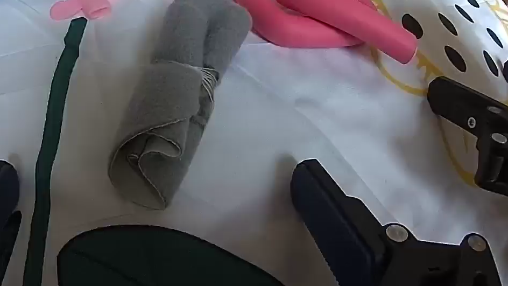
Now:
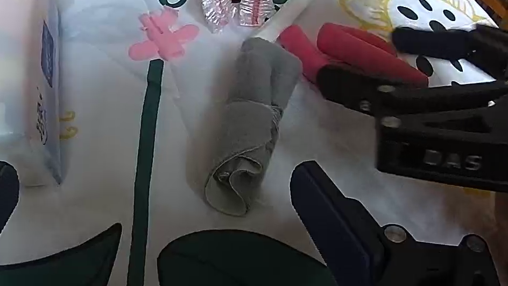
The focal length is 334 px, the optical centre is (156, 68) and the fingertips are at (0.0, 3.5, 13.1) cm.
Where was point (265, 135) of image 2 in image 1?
[189, 106]
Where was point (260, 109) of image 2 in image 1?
[186, 71]
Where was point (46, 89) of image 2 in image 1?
out of view
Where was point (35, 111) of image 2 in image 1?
out of view
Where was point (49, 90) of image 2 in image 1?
out of view
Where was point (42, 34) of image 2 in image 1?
out of view
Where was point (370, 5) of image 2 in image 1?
out of view
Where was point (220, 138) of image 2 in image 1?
[130, 109]
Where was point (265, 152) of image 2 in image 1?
[190, 127]
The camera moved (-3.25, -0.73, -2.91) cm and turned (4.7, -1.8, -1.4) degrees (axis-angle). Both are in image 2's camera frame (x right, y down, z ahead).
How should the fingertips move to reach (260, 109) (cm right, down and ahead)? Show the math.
Same point in image 1: (186, 71)
Lens distortion: small
Corrected for the turn = (186, 71) rotated by (-4.7, 1.8, 1.4) degrees = (196, 99)
Parallax in x = 196 − 260 = -64 px
Pixels from centre = 196 − 156 = 40 px
Depth = (focal length × move right − pixels from centre × move ahead) / parallax = (334 × (-3.25) − 40 × (-2.91)) / (-64) = (-1085.5 − (-116.4)) / (-64) = -969.1 / (-64) = 15.1 cm
Right of the camera ≈ 5.0 cm
Down from the camera ≈ 1.9 cm
Offset = (right, down, depth) − fingertips = (5.0, 1.9, 15.1) − (0.0, 3.5, 13.1) = (5.0, -1.6, 2.0) cm
Would the fingertips close on that exact spot? no
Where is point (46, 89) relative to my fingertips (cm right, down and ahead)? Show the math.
Same point in image 1: out of view, so can't triangulate
Depth by eye ≈ 14.8 cm
Right of the camera ≈ -5.1 cm
Down from the camera ≈ 1.0 cm
Offset = (right, down, depth) − fingertips = (-5.1, 1.0, 14.8) − (0.0, 3.5, 13.1) = (-5.1, -2.5, 1.7) cm
Would the fingertips close on that exact spot? no
